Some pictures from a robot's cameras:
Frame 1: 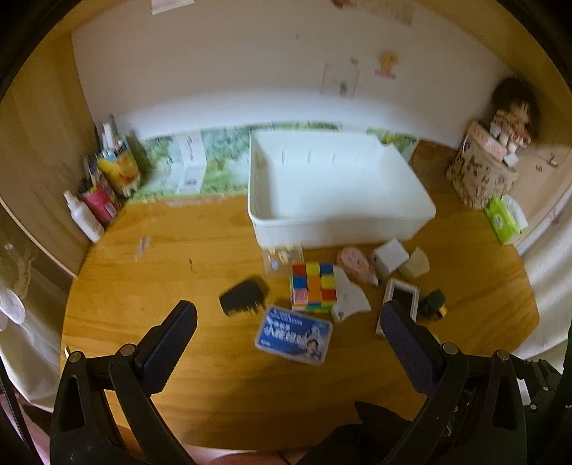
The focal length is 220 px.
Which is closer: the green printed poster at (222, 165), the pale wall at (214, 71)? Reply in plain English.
Of the two, the green printed poster at (222, 165) and the pale wall at (214, 71), the one nearest the camera is the pale wall.
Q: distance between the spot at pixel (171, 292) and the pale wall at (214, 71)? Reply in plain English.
The spot at pixel (171, 292) and the pale wall at (214, 71) sit about 15.6 inches from each other.
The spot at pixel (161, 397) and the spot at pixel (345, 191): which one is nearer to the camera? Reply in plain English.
Looking at the spot at pixel (161, 397) and the spot at pixel (345, 191), what sits nearer the lens is the spot at pixel (161, 397).
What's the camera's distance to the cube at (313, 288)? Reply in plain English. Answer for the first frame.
The camera is separated from the cube at (313, 288) by 10.6 inches.
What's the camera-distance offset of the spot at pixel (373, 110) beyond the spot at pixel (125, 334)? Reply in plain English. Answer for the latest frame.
Along the optical axis, the spot at pixel (373, 110) is offset behind the spot at pixel (125, 334) by 5.3 inches.
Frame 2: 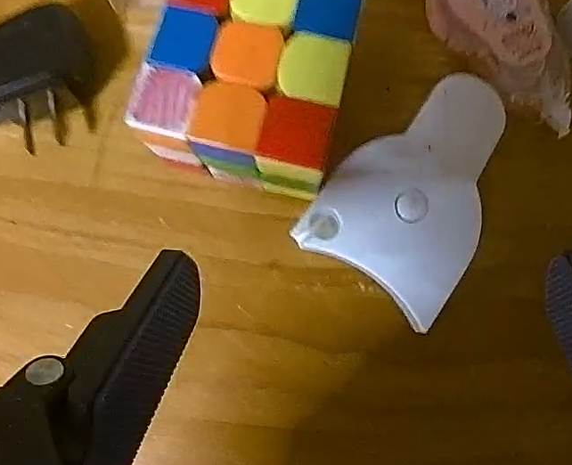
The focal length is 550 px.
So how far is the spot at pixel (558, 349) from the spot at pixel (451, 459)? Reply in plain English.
A straight line from the spot at pixel (558, 349) to the spot at pixel (451, 459) would be 2.3 inches long.
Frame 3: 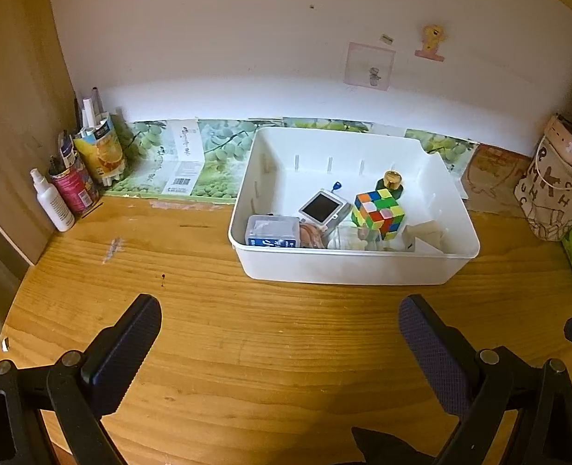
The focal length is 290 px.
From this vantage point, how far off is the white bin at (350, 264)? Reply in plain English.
The scene depth at the white bin at (350, 264) is 12.7 inches.
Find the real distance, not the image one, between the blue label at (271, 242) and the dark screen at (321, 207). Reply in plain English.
A string stretched from the blue label at (271, 242) to the dark screen at (321, 207) would measure 5.4 inches.
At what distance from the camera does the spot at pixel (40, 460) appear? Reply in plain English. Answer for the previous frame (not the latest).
Relative to the camera, the spot at pixel (40, 460) sits at a depth of 2.6 inches.
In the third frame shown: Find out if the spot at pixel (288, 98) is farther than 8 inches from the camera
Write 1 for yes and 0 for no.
1
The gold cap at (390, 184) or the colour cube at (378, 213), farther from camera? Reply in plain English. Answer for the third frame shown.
In terms of distance to the camera, between the gold cap at (390, 184) and the colour cube at (378, 213) the larger belongs to the gold cap.
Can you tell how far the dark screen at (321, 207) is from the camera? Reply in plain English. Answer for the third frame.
The z-distance from the camera to the dark screen at (321, 207) is 16.6 inches.
